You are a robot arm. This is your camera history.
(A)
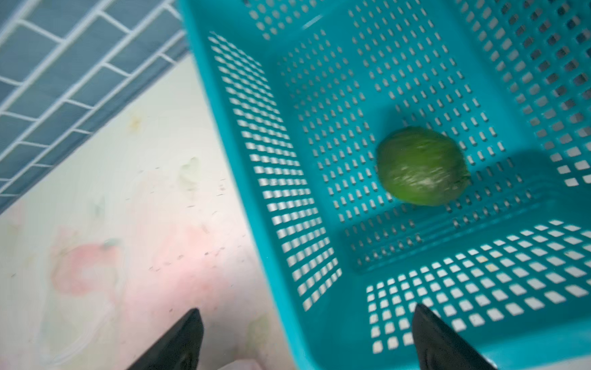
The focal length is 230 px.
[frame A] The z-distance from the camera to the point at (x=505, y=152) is 0.20m.
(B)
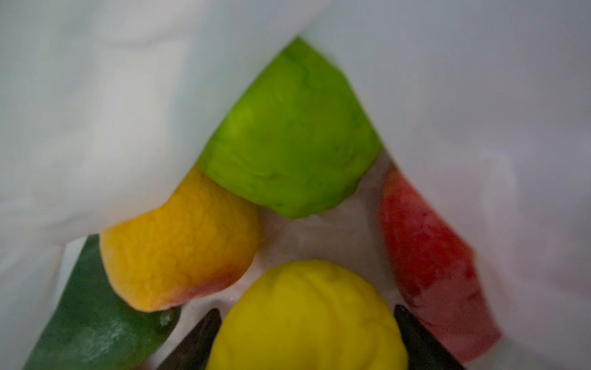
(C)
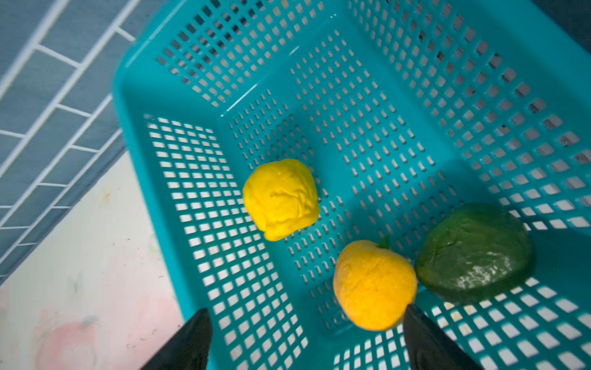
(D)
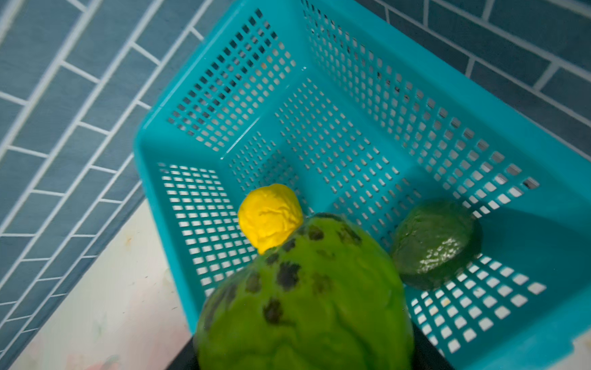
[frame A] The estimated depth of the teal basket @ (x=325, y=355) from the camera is 0.16m.
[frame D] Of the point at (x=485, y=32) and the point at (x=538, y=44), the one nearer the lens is the point at (x=538, y=44).
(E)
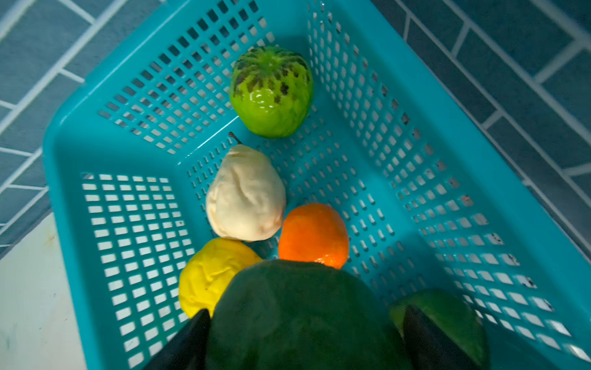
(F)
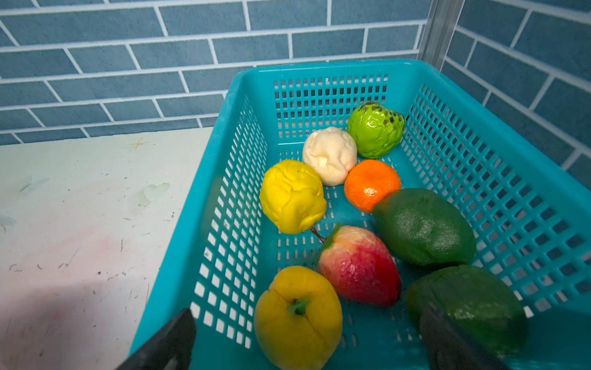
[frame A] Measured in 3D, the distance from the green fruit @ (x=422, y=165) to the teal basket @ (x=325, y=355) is 0.15m.
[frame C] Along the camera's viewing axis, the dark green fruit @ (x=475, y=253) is 0.14m out.
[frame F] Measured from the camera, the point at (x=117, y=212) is 0.30m away.
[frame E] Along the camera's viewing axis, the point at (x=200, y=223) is 0.26m out.
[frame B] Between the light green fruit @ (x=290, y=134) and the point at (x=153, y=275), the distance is 0.07m.
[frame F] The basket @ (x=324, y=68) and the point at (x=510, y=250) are 0.28m apart.
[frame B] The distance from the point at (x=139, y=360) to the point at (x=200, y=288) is 0.06m.
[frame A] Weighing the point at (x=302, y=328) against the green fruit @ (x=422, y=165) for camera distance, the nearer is the point at (x=302, y=328).
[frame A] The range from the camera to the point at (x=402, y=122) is 0.24m.
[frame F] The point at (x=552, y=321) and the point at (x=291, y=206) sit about 0.20m from each other.
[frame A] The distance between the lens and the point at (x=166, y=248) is 0.33m.
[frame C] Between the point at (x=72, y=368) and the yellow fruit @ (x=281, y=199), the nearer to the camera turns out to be the yellow fruit @ (x=281, y=199).
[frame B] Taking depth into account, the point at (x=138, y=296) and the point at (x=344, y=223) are 0.09m apart.
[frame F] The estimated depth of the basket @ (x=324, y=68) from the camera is 0.32m.
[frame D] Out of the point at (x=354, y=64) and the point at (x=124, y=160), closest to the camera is the point at (x=354, y=64).
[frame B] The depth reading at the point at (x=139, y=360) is 0.11m.
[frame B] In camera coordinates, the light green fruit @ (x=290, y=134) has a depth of 0.06m.
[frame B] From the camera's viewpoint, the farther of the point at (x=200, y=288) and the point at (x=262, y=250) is the point at (x=262, y=250).
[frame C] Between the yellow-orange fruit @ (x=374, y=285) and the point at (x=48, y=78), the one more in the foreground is the yellow-orange fruit @ (x=374, y=285).
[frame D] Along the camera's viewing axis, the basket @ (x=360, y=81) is 0.23m out.
